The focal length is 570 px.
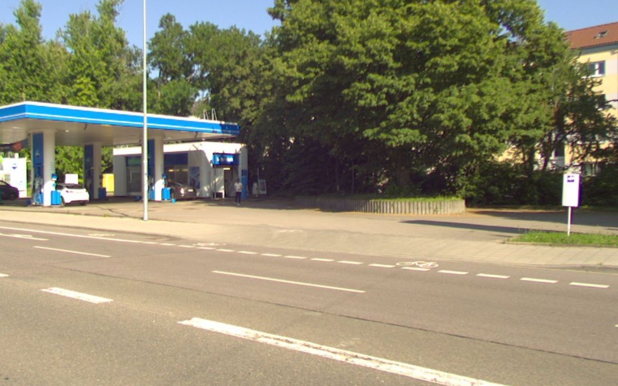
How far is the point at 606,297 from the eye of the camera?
865cm

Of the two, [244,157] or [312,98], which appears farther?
[244,157]

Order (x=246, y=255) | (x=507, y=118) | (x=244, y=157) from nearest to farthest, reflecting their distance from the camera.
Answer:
1. (x=246, y=255)
2. (x=507, y=118)
3. (x=244, y=157)

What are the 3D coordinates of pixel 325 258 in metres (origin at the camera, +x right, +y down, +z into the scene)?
(0.33, 1.44, 13.26)

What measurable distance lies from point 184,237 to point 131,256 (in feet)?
17.5

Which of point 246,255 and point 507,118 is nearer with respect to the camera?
point 246,255

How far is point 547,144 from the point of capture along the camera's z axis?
119ft

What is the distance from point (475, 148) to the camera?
87.6 ft

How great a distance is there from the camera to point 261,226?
20072mm

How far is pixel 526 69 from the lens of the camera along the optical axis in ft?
101

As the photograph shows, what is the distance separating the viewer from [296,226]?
2051cm

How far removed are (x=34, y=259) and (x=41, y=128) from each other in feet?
76.9

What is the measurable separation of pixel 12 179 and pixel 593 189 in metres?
47.9

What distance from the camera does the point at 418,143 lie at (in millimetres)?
26744

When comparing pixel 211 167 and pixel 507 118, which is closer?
pixel 507 118

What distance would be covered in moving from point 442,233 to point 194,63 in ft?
142

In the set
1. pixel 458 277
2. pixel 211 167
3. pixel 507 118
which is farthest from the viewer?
pixel 211 167

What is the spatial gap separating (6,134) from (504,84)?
94.4ft

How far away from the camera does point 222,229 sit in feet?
62.5

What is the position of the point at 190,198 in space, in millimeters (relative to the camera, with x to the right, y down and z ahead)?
(-8894, 451, 41898)

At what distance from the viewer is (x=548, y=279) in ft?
33.5

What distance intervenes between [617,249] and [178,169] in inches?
1490

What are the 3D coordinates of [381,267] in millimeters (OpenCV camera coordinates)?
(1342, 1391, 11352)
